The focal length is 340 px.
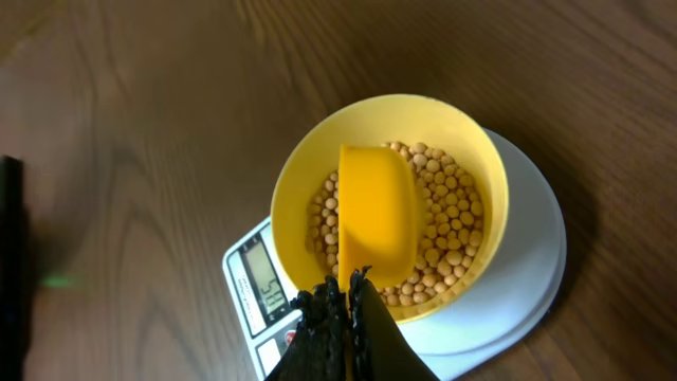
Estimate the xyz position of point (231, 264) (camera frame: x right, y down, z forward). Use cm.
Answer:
(-8.2, 5.9, 26.9)

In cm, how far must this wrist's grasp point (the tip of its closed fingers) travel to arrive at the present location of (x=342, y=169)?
5.9

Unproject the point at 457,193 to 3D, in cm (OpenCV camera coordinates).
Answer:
(6.6, 0.2, 18.6)

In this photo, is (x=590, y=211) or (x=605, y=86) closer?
(x=590, y=211)

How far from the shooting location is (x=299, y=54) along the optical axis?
13.92 inches

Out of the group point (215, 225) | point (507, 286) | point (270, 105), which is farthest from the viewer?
point (270, 105)

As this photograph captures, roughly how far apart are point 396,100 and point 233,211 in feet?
0.621

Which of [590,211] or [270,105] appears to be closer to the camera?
[590,211]

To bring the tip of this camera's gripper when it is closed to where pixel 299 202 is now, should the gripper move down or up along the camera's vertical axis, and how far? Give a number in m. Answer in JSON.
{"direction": "up", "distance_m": 0.027}

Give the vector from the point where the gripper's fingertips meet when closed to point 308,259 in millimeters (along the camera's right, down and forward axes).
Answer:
(-15, 5, 98)

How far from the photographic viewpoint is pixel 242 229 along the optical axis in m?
0.298

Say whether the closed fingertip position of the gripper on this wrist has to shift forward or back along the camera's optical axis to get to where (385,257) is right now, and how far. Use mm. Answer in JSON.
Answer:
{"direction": "forward", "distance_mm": 32}

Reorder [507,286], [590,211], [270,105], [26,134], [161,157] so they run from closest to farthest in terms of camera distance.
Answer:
[507,286] < [590,211] < [270,105] < [161,157] < [26,134]

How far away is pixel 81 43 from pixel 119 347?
517 mm

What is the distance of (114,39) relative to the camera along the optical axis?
52.7 cm

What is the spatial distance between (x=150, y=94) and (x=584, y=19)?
455mm

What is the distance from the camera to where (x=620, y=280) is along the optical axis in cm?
18.6

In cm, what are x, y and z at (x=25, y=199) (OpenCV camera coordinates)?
(-41.3, 1.5, 45.4)

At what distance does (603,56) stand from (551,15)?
53mm

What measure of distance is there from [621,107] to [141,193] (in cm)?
42.5

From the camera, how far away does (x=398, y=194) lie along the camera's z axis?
13.2 centimetres

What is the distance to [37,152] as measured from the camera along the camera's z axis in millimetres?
488

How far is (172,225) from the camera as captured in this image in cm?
33.2

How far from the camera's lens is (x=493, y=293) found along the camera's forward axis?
0.172 m

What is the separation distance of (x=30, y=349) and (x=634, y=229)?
0.522 metres

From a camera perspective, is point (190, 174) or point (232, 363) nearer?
point (232, 363)

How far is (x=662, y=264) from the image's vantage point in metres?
0.182
